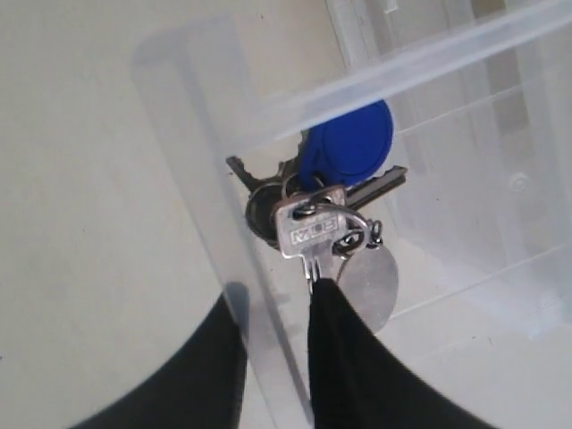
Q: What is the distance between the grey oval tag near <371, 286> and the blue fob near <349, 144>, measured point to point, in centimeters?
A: approx. 5.9 centimeters
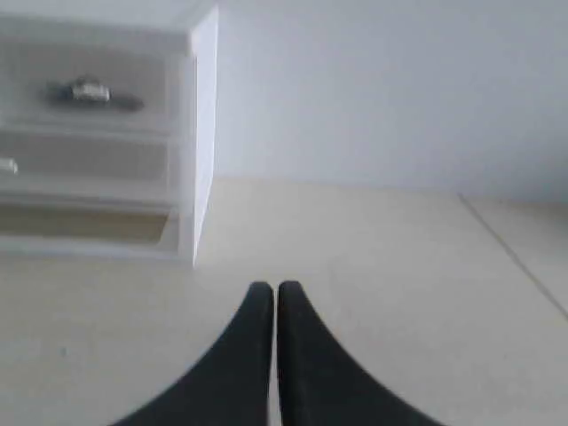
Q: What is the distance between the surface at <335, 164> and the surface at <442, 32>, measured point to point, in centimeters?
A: approx. 23.7 centimeters
